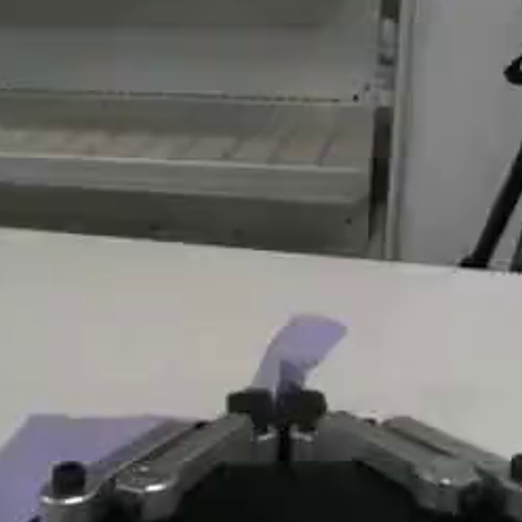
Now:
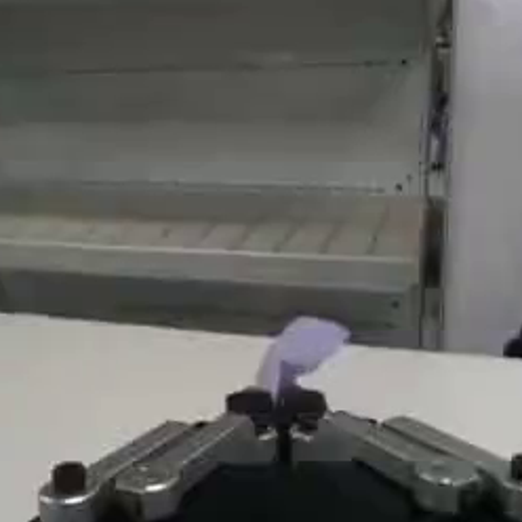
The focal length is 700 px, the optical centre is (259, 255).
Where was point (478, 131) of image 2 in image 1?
[438, 38]
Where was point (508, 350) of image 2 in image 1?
[462, 263]
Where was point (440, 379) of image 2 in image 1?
[372, 295]
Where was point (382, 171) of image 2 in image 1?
[338, 80]
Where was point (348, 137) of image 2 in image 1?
[303, 44]
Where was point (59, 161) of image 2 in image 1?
out of view
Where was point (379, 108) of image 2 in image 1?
[336, 12]
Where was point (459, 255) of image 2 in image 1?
[416, 169]
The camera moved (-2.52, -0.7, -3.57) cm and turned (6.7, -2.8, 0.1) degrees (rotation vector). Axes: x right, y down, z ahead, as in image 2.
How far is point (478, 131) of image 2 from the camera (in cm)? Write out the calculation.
In image 1: (438, 38)
Lens distortion: small
Corrected for the turn = (438, 38) rotated by (-6.7, 2.8, -0.1) degrees = (469, 122)
Parallax in x = 469 − 478 = -9 px, too small to triangulate
Depth by eye ≈ 109.9 cm
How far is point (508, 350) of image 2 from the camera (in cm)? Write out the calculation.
In image 1: (462, 263)
Lens distortion: small
Corrected for the turn = (462, 263) rotated by (-6.7, 2.8, -0.1) degrees = (502, 346)
Parallax in x = 502 − 508 = -6 px, too small to triangulate
Depth by eye ≈ 117.2 cm
